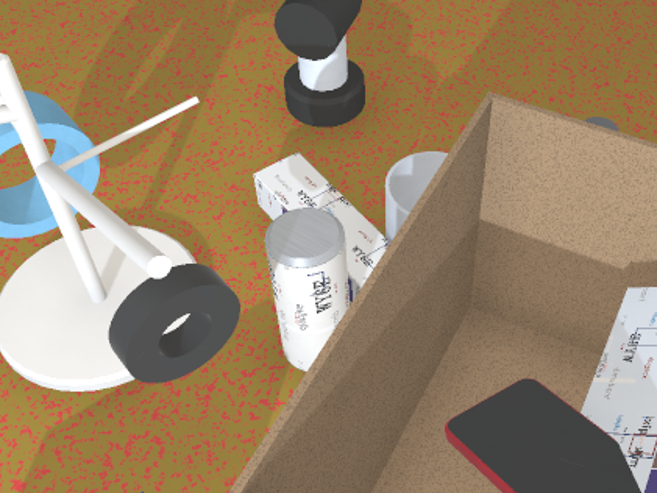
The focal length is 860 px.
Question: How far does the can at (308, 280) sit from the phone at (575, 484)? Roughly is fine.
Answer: 222 mm

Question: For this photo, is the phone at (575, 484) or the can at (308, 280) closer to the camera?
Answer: the phone

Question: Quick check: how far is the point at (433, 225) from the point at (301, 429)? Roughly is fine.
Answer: 151 mm

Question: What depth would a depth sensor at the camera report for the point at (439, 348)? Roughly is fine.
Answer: 635 mm

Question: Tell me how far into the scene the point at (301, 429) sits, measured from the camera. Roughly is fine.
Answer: 411 mm

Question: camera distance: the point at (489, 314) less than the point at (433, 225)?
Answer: no

